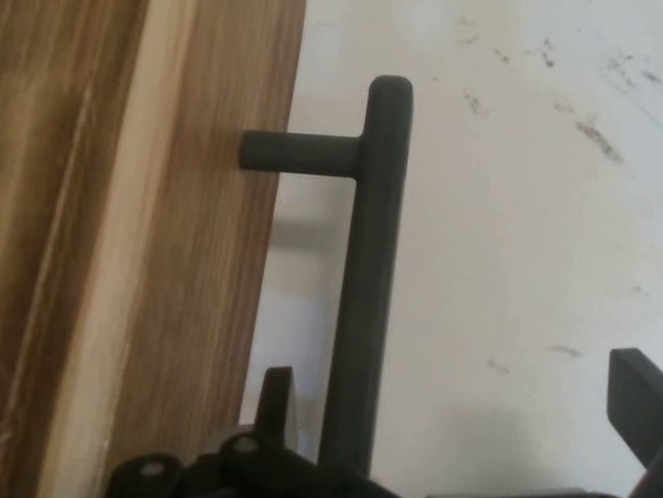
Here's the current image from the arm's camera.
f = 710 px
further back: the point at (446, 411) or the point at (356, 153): The point at (446, 411).
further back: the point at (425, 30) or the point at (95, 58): The point at (425, 30).
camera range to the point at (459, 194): 29.0 cm.
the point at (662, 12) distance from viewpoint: 30.0 cm.
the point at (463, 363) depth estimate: 27.1 cm.
